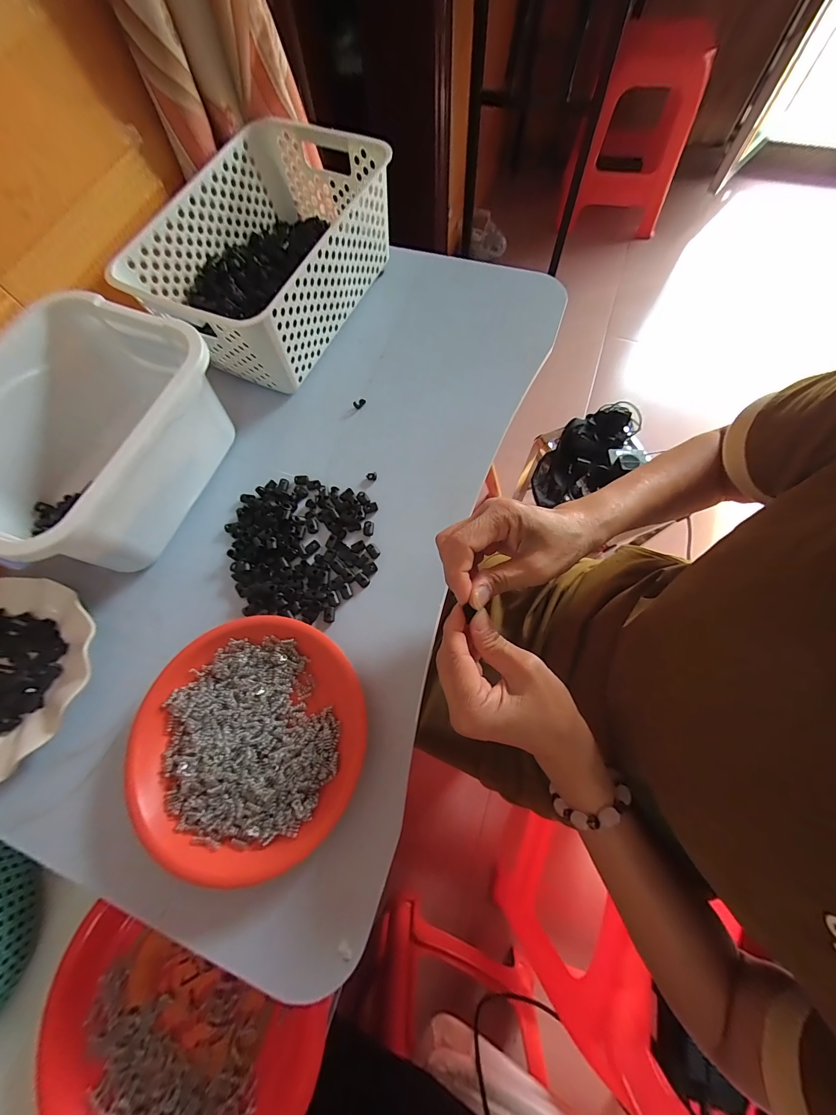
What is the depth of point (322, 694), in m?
0.296
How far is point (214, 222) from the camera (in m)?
0.401
